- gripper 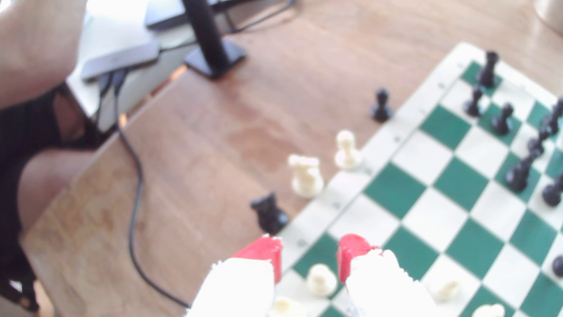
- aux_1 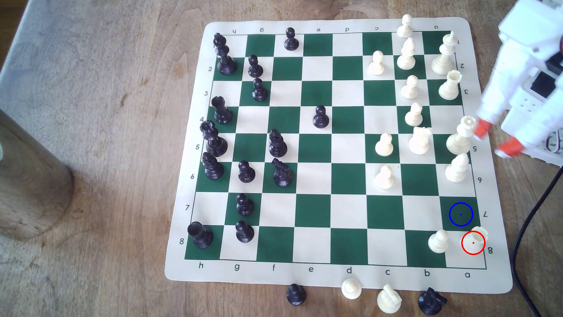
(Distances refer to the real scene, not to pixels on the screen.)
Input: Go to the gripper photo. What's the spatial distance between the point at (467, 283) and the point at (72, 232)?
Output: 298 mm.
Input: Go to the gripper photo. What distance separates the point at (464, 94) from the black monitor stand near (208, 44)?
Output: 206 mm.
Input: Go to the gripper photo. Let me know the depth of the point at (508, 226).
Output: 236 mm.
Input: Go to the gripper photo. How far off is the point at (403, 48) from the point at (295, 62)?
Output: 91 mm.
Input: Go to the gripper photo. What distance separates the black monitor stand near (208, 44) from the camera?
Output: 312 mm.
